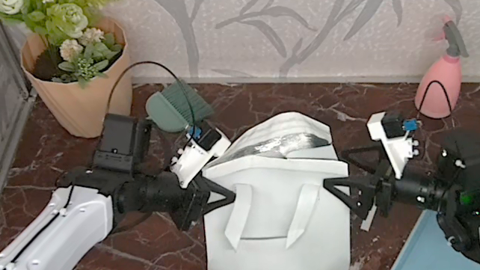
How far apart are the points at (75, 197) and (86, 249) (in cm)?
6.0
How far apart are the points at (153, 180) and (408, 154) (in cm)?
35.8
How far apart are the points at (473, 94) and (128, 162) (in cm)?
82.8
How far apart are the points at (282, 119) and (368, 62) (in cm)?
50.2
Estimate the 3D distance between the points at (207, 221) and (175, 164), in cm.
11.9
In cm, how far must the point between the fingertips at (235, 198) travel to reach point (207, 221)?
5.4
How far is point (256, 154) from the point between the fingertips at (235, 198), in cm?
7.5
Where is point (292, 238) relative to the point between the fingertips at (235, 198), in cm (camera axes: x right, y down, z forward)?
8.7, 5.9, -0.8
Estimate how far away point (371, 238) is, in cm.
98.8
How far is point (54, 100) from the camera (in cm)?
102.7
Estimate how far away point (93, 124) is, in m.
1.09
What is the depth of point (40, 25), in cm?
93.0
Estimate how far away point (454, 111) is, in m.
1.18
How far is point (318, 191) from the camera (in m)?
0.82
